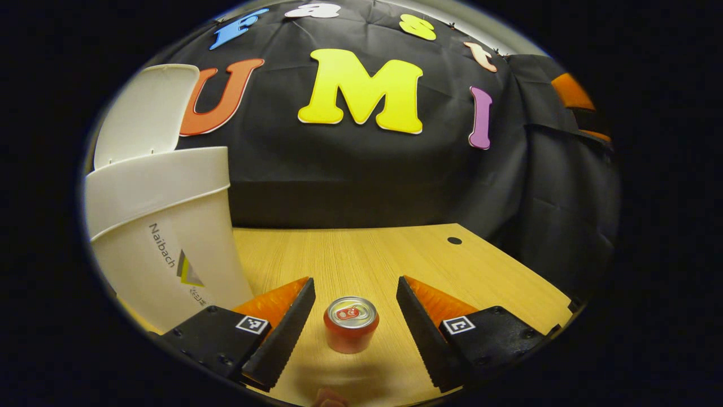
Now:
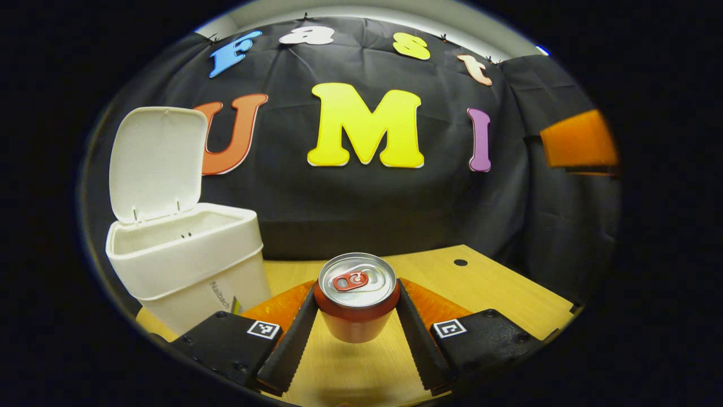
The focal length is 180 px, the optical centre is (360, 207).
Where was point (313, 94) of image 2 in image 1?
[311, 58]
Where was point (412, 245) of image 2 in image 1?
[403, 218]
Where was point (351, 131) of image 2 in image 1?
[347, 91]
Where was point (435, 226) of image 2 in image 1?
[429, 200]
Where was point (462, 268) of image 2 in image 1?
[457, 246]
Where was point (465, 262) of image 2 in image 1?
[459, 241]
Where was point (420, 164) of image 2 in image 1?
[418, 130]
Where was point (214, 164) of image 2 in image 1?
[199, 124]
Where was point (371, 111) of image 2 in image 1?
[371, 75]
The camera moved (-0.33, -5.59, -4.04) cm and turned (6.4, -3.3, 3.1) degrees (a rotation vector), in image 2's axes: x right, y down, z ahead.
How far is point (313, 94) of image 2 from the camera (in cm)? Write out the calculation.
In image 1: (311, 58)
Lens distortion: too large to triangulate
Depth ≈ 41.5 cm
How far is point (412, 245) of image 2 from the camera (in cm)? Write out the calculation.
In image 1: (403, 218)
Lens distortion: small
Without the rotation = (403, 218) rotated by (-6.4, 3.3, -3.1) degrees = (416, 236)
Shift in y = 236 - 245 = -9 px, too small to triangulate
Depth ≈ 61.0 cm
